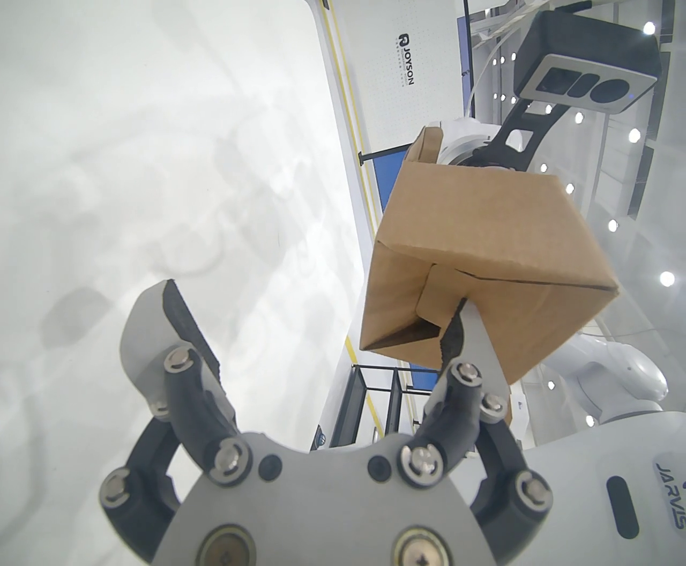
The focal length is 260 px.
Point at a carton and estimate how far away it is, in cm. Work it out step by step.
Pixel: (481, 252)
Opposite edges: (377, 234), (599, 311)
Apparent size = √((599 - 377)² + (311 - 234)²) = 235 px
True size ≈ 8.2 cm
Depth = focal length × true size / apparent size = 260 × 8.2 / 235 = 9.1 cm
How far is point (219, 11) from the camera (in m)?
0.230
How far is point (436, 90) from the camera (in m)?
2.240
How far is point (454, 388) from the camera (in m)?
0.077
